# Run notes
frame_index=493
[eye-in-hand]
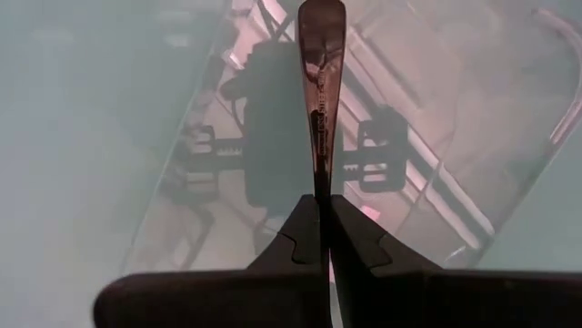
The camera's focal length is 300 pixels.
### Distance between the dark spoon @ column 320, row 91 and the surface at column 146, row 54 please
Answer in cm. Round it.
around 7 centimetres

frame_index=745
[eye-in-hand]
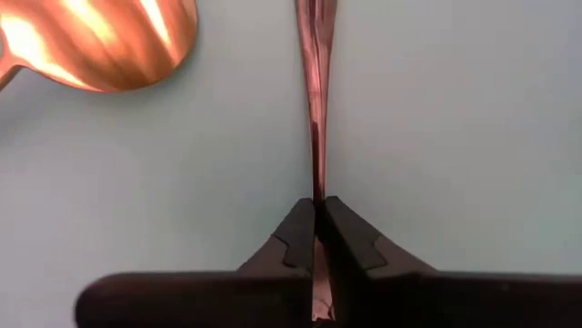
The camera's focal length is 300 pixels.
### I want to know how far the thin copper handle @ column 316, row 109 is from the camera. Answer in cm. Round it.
around 10 centimetres

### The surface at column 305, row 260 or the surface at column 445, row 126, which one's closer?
the surface at column 305, row 260

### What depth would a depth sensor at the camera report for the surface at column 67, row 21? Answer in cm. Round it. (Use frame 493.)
around 10 centimetres

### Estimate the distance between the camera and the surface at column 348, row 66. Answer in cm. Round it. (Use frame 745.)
around 10 centimetres

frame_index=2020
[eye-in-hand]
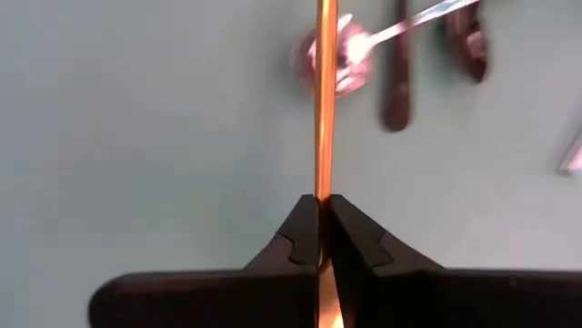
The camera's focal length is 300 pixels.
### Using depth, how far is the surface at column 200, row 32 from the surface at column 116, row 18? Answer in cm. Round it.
around 3 centimetres

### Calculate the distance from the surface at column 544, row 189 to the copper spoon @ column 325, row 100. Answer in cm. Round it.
around 22 centimetres

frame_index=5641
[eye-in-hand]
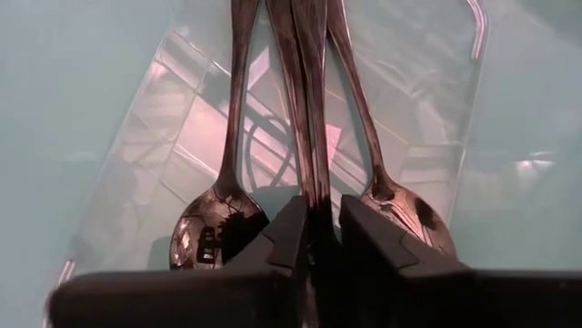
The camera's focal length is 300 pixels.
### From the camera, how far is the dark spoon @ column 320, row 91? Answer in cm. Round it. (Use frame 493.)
around 9 centimetres

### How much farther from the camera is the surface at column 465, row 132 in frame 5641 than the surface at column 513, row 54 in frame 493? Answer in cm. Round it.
3 centimetres

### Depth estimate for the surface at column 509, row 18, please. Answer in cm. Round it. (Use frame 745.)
around 10 centimetres

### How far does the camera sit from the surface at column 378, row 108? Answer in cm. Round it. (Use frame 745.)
around 10 centimetres

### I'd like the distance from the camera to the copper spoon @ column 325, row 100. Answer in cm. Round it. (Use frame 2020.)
around 10 centimetres

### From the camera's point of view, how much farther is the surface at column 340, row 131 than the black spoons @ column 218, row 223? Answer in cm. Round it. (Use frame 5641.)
around 3 centimetres

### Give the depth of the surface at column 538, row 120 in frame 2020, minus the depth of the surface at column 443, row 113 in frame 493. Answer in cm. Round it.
10 centimetres

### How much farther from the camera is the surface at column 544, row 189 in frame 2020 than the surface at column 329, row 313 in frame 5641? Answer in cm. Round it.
11 centimetres

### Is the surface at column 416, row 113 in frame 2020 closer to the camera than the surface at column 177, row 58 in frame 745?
no

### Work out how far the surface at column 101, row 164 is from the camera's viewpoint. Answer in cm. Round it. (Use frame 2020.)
around 12 centimetres

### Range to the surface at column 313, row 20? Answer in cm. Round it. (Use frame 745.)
around 10 centimetres

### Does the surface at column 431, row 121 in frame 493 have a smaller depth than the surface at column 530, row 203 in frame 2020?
yes

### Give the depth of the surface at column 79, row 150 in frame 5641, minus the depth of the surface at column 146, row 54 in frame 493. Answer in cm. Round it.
2 centimetres

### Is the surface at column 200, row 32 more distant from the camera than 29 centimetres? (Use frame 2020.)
no

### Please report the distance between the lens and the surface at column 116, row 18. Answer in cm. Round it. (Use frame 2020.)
around 12 centimetres

